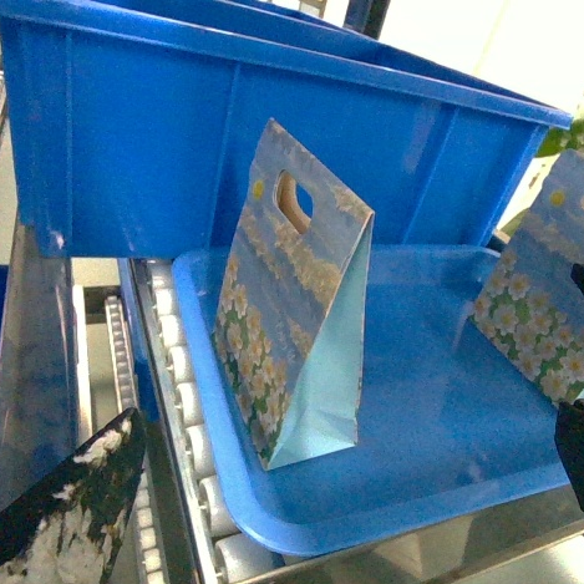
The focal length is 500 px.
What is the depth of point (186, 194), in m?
0.376
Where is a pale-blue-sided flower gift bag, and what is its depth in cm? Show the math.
Location: (296, 300)
Edge pixels: (279, 466), (302, 146)
Size in pixels = √((302 − 279)² + (466 − 146)²) = 321 px
True size ≈ 16.7 cm
Distance from the camera = focal length × true size ÷ size in pixels = 500 × 16.7 ÷ 321 = 26.0 cm
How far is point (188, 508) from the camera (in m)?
0.237
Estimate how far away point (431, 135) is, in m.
0.444
